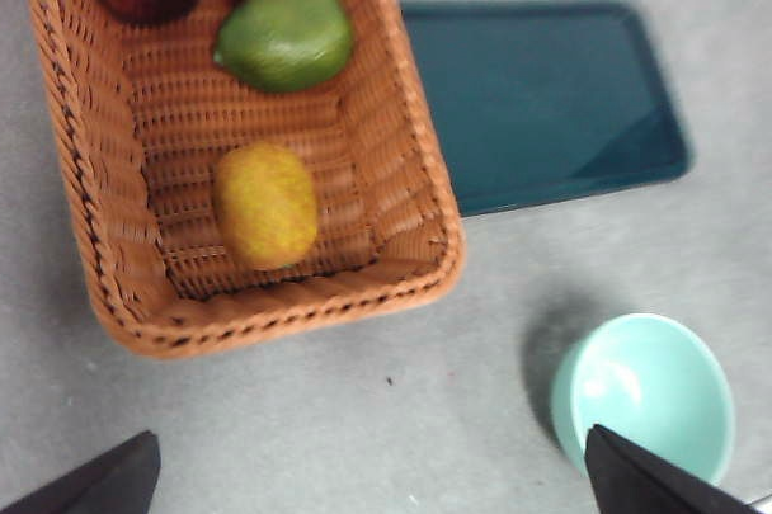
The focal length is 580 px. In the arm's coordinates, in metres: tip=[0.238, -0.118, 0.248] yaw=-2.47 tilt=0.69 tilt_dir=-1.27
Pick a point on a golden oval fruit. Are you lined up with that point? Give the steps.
Golden oval fruit: at (266, 207)
Where the gripper would land if it went straight down: (264, 462)
Offset right in the image ≈ -0.013 m
Offset up in the image ≈ 0.130 m
Image right, in the arm's axes = (cos(yaw), sin(yaw)) = (cos(-2.47), sin(-2.47)) = (-0.783, -0.622)
Image up, in the arm's axes = (-sin(yaw), cos(yaw)) = (0.622, -0.783)
Move = offset right × image right + offset up × image up = -0.013 × (-0.783, -0.622) + 0.130 × (0.622, -0.783) = (0.091, -0.094) m
New position = tip + move = (0.238, -0.118) + (0.091, -0.094) = (0.329, -0.212) m
Length of the move = √(0.091² + (-0.094)²) = 0.131 m
Lined up (within 0.02 m)? 0.131 ≥ 0.02, so no
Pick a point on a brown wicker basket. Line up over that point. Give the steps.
Brown wicker basket: at (113, 254)
Where the gripper would land if it went straight down: (264, 462)
Offset right in the image ≈ -0.083 m
Offset up in the image ≈ 0.095 m
Image right, in the arm's axes = (cos(yaw), sin(yaw)) = (cos(-2.47), sin(-2.47)) = (-0.783, -0.622)
Image up, in the arm's axes = (-sin(yaw), cos(yaw)) = (0.622, -0.783)
Move = offset right × image right + offset up × image up = -0.083 × (-0.783, -0.622) + 0.095 × (0.622, -0.783) = (0.124, -0.023) m
New position = tip + move = (0.238, -0.118) + (0.124, -0.023) = (0.362, -0.141) m
Length of the move = √(0.124² + (-0.023)²) = 0.126 m
Lined up before the move (within 0.02 m)? 0.126 ≥ 0.02, so no
